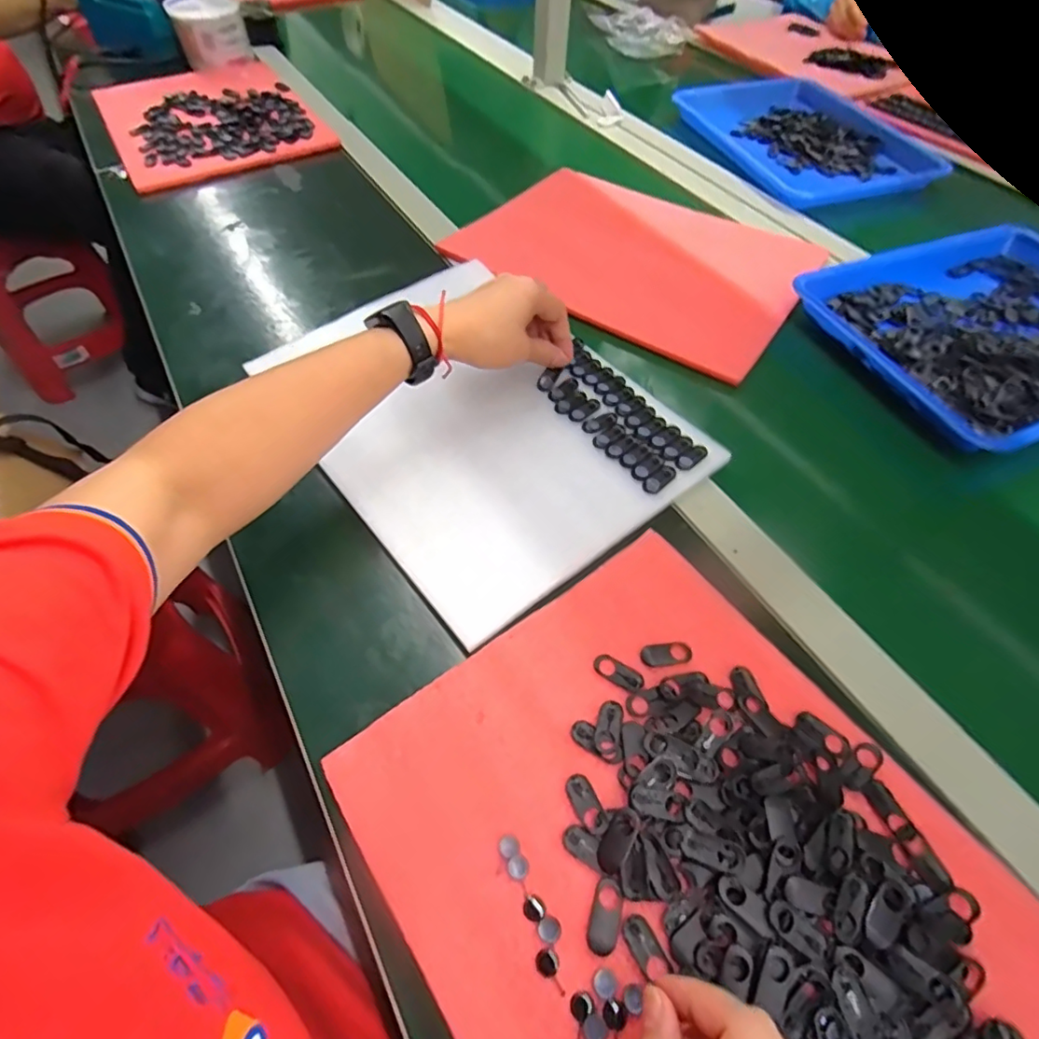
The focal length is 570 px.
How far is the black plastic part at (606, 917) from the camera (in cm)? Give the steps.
Edges: (612, 881), (598, 956)
Physical size ≈ 3.7 cm
Size in pixels = √((612 - 598)² + (956 - 881)²) = 76 px
Distance = focal length · physical size / size in pixels = 570 · 3.7 / 76 = 27.8 cm
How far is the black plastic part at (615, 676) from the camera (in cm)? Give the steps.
Edges: (594, 660), (643, 687)
Physical size ≈ 3.5 cm
Size in pixels = √((643 - 594)² + (687 - 660)²) = 56 px
Distance = focal length · physical size / size in pixels = 570 · 3.5 / 56 = 35.6 cm
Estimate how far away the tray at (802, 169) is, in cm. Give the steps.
Edges: (673, 96), (951, 170)
Physical size ≈ 42.3 cm
Size in pixels = √((951 - 673)² + (170 - 96)²) = 288 px
Distance = focal length · physical size / size in pixels = 570 · 42.3 / 288 = 83.7 cm
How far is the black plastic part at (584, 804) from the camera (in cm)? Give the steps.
Edges: (570, 776), (601, 830)
Physical size ≈ 3.4 cm
Size in pixels = √((601 - 570)² + (830 - 776)²) = 62 px
Distance = focal length · physical size / size in pixels = 570 · 3.4 / 62 = 31.3 cm
